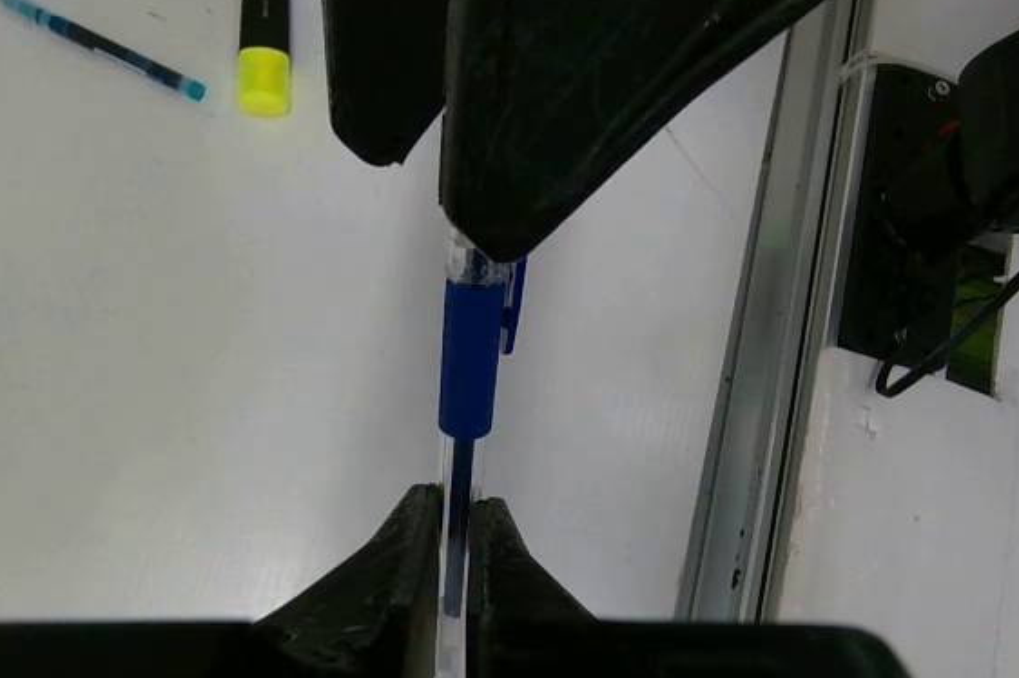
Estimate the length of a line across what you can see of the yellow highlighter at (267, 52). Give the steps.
Physical span ≈ 2.7 cm
Endpoints: (240, 52), (291, 52)
Span in the image = 291 − 240 = 51 px
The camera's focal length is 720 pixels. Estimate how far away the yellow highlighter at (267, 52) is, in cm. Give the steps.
Distance = focal length × physical span / span in the image = 720 × 2.7 / 51 = 38.1 cm
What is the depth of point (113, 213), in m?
0.38
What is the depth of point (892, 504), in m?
0.43
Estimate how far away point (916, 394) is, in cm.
44.0
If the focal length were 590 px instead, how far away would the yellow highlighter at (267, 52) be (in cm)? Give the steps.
Distance = focal length × physical span / span in the image = 590 × 2.7 / 51 = 31.2 cm
